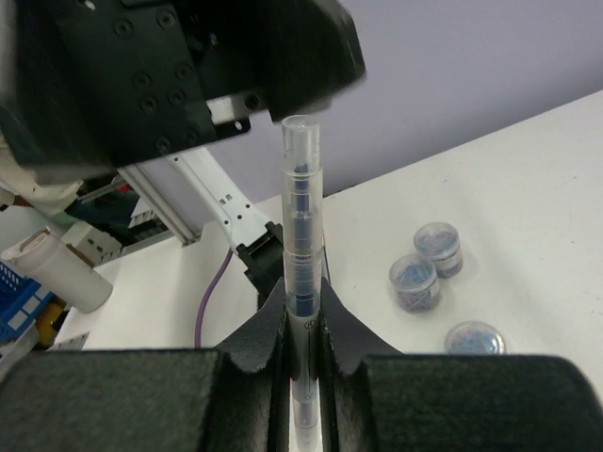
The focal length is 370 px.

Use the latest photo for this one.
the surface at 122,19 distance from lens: 12.8 centimeters
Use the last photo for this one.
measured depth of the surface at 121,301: 76.2 centimeters
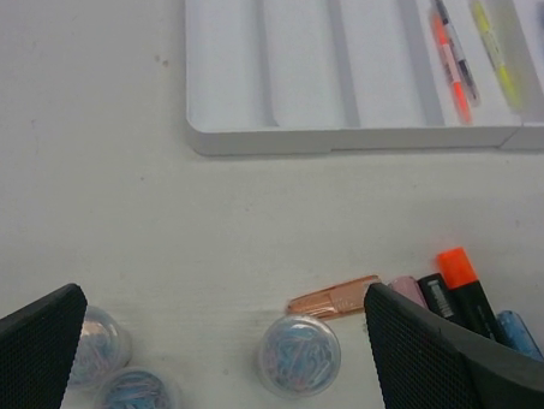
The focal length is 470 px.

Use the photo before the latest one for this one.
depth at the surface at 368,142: 72.3 centimeters
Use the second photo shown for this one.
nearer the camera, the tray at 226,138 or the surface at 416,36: The tray at 226,138
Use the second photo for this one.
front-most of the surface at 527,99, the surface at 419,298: The surface at 419,298
